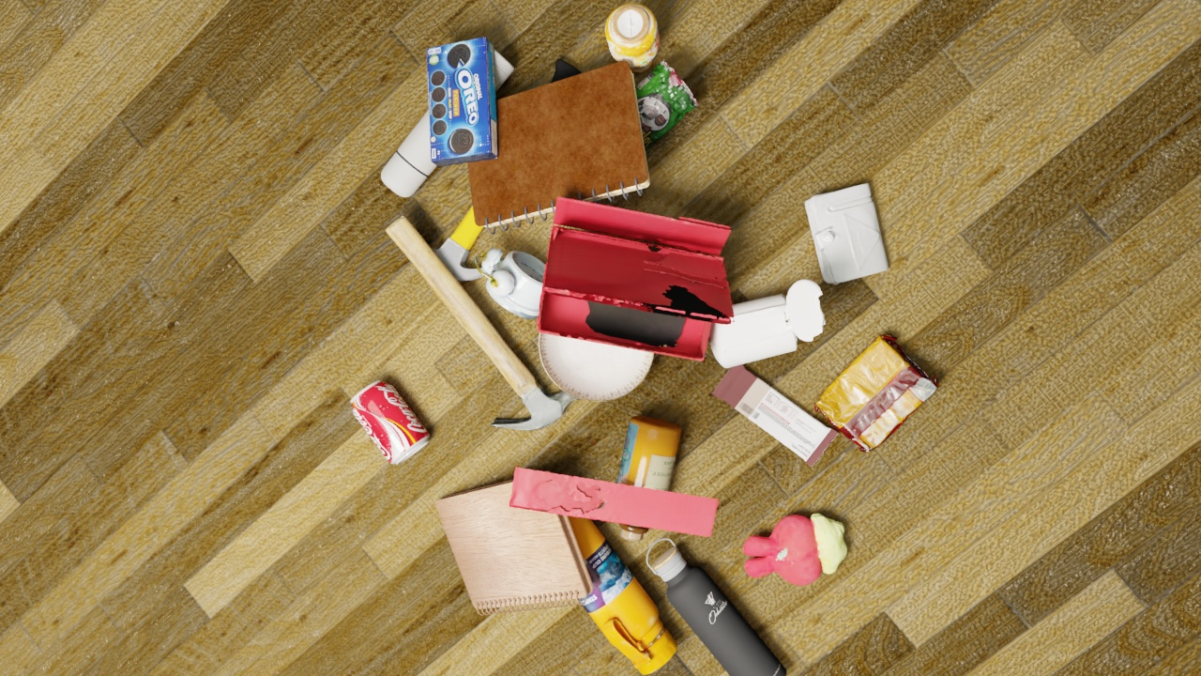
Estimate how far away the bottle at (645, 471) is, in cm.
110.6
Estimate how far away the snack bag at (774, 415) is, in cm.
110.4
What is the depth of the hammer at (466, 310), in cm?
112.6
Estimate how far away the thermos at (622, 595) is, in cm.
111.1
